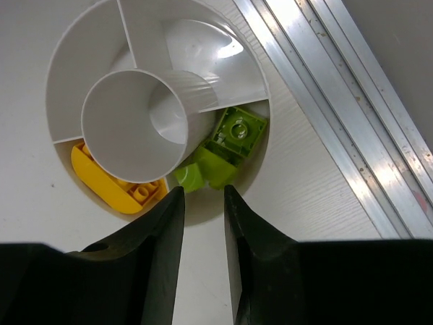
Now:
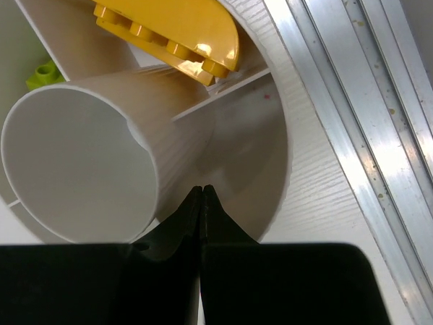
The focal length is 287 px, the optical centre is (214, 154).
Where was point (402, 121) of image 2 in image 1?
[367, 106]
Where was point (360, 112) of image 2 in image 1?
[333, 101]
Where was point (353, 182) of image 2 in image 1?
[336, 158]
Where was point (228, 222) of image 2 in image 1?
on the gripper
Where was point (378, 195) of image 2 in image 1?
[359, 169]
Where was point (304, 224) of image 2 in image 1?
[301, 198]
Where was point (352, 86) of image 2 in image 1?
[323, 82]
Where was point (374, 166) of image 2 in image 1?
[351, 145]
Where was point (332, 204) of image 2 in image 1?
[322, 178]
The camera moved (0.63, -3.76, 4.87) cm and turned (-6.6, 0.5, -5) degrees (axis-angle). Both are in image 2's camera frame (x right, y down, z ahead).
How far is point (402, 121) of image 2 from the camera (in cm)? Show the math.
Same point in image 1: (367, 106)
Lens distortion: small
Corrected for the turn = (367, 106) rotated by (6.6, -0.5, 5) degrees = (372, 85)
Shift in y = 85 - 121 = -36 px
Pixels from centre = 85 - 154 = -69 px
Depth = (focal length × move down - pixels from centre × move ahead) / shift = (287 × (-3.76) - (-69) × 4.87) / (-36) = (-1079.12 - (-336.03)) / (-36) = -743.09 / (-36) = 20.6 cm
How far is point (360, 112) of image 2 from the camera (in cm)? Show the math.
Same point in image 1: (333, 101)
Lens distortion: small
Corrected for the turn = (333, 101) rotated by (6.6, -0.5, 5) degrees = (339, 77)
Shift in y = 77 - 112 = -35 px
Pixels from centre = 77 - 154 = -77 px
Depth = (focal length × move down - pixels from centre × move ahead) / shift = (287 × (-3.76) - (-77) × 4.87) / (-35) = (-1079.12 - (-374.99)) / (-35) = -704.13 / (-35) = 20.1 cm
